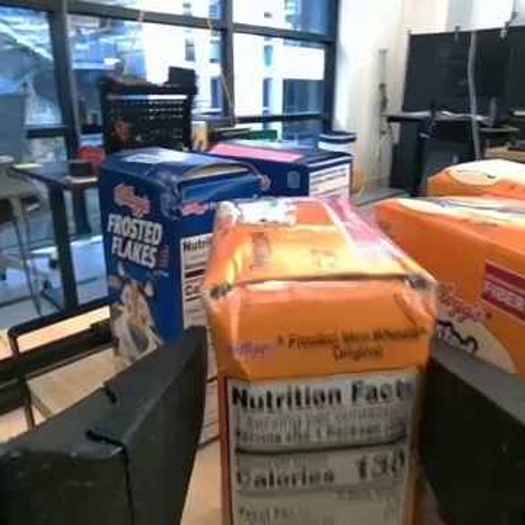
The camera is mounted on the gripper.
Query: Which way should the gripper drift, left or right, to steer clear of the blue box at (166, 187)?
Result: right
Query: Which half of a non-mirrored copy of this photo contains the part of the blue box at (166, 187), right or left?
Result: left
